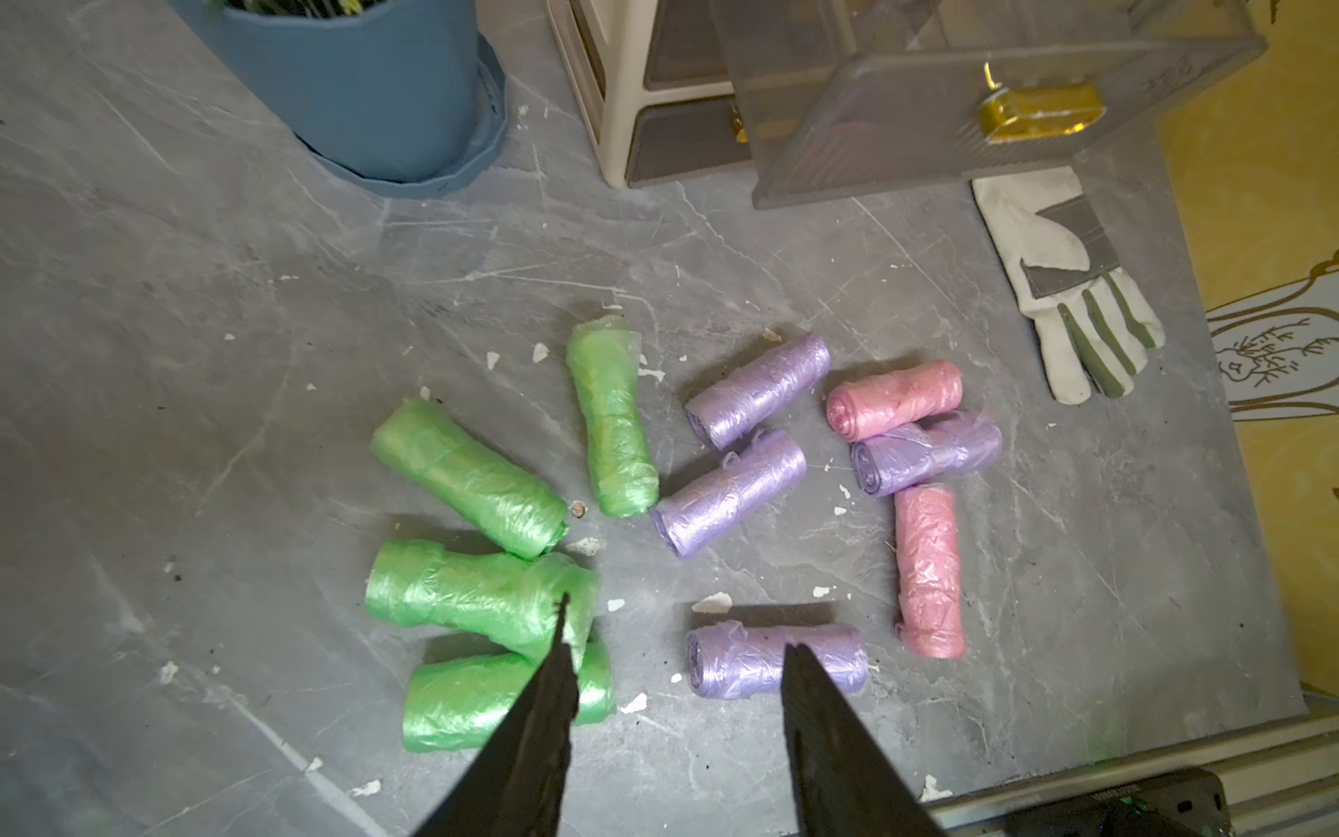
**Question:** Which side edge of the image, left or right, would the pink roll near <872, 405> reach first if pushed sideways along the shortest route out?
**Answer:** right

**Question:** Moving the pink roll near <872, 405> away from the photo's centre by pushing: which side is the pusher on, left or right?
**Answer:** left

